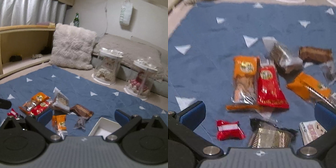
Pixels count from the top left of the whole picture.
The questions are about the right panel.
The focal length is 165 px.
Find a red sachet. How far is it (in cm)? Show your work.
Location: (270, 90)
Opposite edges: (257, 91), (279, 83)
Size in pixels = √((279 − 257)² + (91 − 83)²) = 23 px
Actual size ≈ 4.5 cm
Distance = focal length × actual size / size in pixels = 165 × 4.5 / 23 = 32.3 cm
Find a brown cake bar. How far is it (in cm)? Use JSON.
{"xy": [315, 54], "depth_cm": 39.5}
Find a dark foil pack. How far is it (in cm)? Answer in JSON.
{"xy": [271, 134], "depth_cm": 23.1}
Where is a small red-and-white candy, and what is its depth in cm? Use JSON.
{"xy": [229, 130], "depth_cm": 25.0}
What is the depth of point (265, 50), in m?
0.41
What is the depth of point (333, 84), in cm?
34.2
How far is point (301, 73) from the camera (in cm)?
36.4
